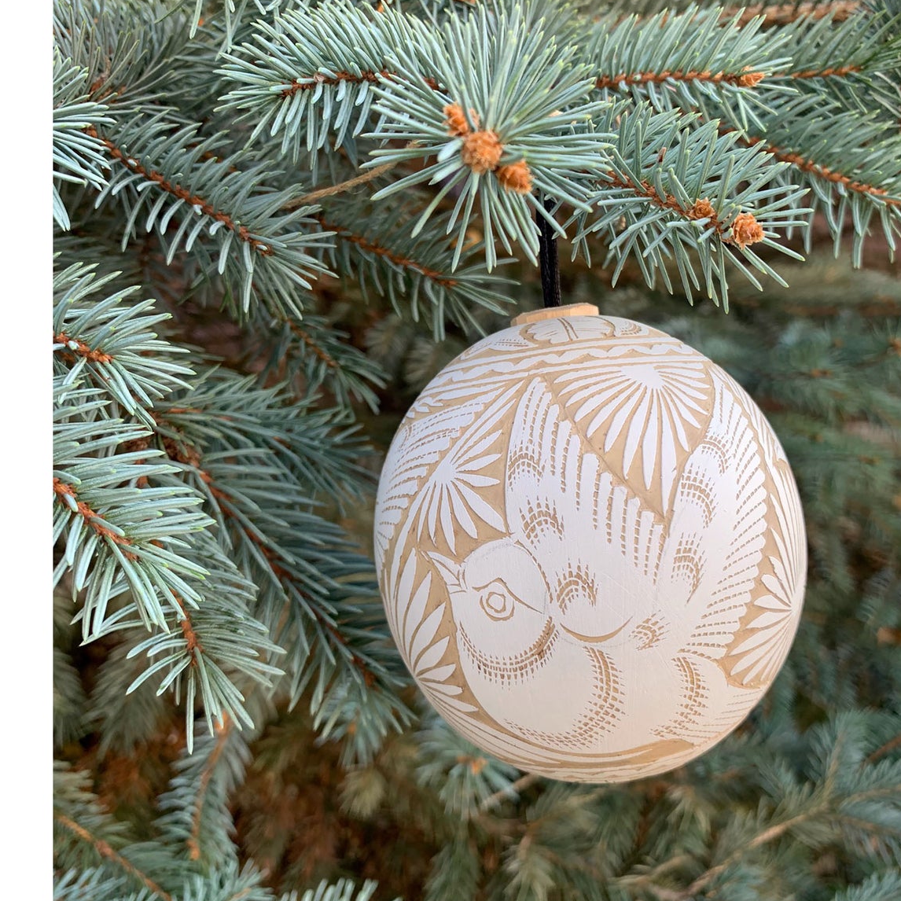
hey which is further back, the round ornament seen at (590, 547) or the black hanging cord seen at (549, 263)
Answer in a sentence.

Of the pair the round ornament seen at (590, 547) and the black hanging cord seen at (549, 263), the one farther out is the black hanging cord.

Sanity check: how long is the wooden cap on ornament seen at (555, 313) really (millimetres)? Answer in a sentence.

The true length of the wooden cap on ornament seen at (555, 313), not its pixel size, is 18 millimetres.

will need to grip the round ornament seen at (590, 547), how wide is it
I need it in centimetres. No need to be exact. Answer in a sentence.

A grasp on the round ornament seen at (590, 547) requires a jaw opening of about 8 centimetres.

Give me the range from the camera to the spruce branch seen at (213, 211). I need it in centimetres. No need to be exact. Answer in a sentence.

The camera is separated from the spruce branch seen at (213, 211) by 26 centimetres.

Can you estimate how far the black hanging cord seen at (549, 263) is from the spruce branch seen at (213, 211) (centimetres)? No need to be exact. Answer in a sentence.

In the real scene, the spruce branch seen at (213, 211) and the black hanging cord seen at (549, 263) are separated by 7 centimetres, point to point.

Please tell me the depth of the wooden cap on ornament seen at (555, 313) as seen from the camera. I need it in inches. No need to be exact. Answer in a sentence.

The depth of the wooden cap on ornament seen at (555, 313) is 11 inches.

